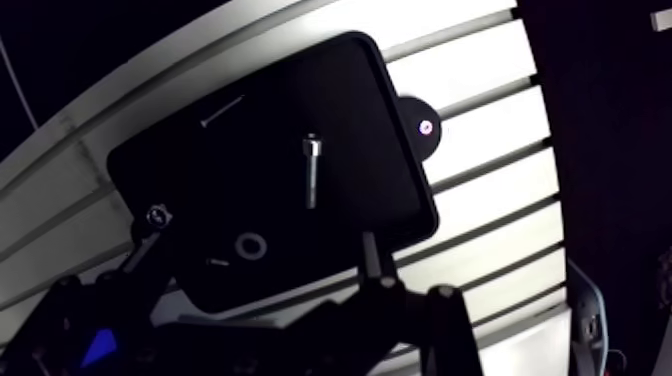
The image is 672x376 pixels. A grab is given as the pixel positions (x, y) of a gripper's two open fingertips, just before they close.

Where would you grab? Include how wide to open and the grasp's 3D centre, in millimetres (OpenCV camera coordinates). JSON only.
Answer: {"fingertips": [[285, 159], [334, 175]], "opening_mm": 34, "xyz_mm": [-14, -20, 251]}

